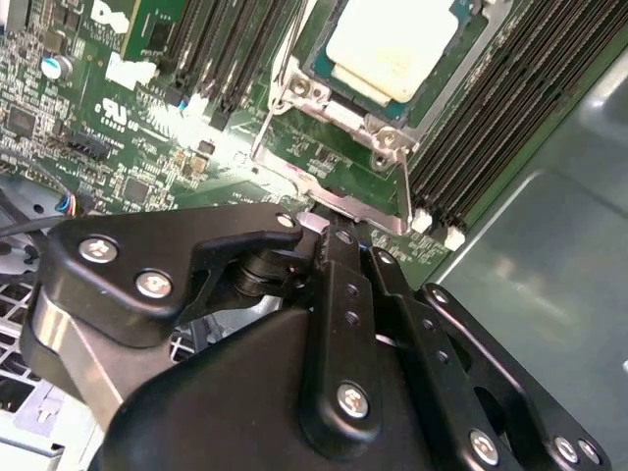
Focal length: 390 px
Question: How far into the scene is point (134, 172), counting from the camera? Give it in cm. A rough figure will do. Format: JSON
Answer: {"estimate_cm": 19}

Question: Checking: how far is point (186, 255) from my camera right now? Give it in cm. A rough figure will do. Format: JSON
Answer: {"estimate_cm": 8}

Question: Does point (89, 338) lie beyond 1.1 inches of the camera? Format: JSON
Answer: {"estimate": true}

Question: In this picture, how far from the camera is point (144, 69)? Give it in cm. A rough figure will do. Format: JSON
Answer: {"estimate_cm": 15}

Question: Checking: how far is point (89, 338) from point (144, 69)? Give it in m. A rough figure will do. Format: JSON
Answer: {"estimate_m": 0.12}

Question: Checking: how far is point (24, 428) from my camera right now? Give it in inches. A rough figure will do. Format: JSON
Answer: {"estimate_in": 7}

